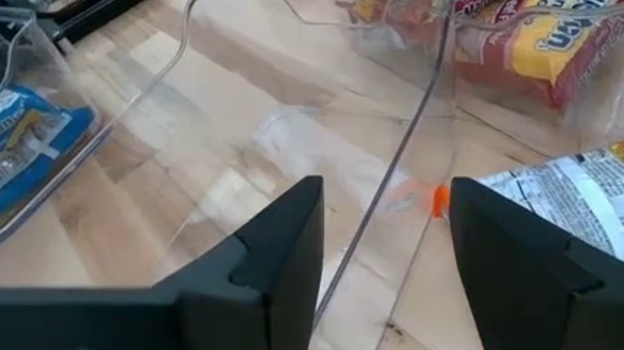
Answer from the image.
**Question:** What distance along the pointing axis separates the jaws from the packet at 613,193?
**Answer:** About 8.5 centimetres

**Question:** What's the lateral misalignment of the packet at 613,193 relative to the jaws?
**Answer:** 11.3 centimetres to the right

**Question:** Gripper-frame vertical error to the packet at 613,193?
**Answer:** 4.9 centimetres down

